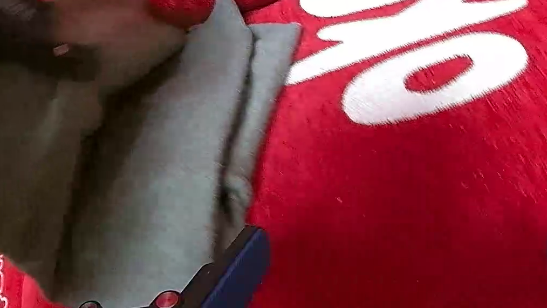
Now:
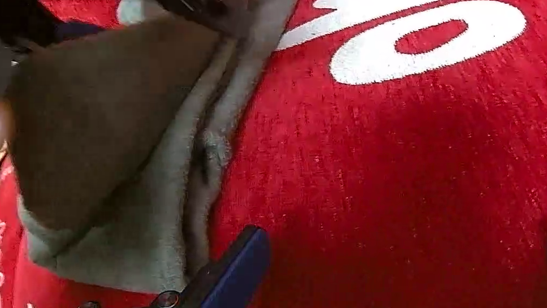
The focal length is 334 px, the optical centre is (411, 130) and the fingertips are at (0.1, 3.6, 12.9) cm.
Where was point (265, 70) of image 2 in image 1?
[276, 107]
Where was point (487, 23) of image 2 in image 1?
[491, 59]
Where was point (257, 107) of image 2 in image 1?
[274, 148]
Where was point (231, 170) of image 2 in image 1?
[252, 207]
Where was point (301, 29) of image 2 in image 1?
[308, 62]
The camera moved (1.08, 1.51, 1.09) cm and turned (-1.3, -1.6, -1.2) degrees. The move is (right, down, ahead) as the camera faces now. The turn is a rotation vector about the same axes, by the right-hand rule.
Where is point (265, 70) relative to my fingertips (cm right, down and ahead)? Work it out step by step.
Match in image 1: (276, 107)
Lens distortion: too large to triangulate
Depth by eye: about 18.7 cm
Right of the camera: about -8.9 cm
Down from the camera: about -3.6 cm
From the fingertips = (right, down, depth) - fingertips = (-8.9, -3.6, 18.7) - (0.1, 3.6, 12.9) = (-9.0, -7.2, 5.8) cm
Between the fingers? no
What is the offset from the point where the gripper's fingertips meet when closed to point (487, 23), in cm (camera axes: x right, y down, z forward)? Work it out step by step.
Match in image 1: (491, 59)
Lens distortion: too large to triangulate
Depth by eye: about 18.1 cm
Right of the camera: about 4.4 cm
Down from the camera: about -6.1 cm
From the fingertips = (right, down, depth) - fingertips = (4.4, -6.1, 18.1) - (0.1, 3.6, 12.9) = (4.3, -9.7, 5.2) cm
Between the fingers? no
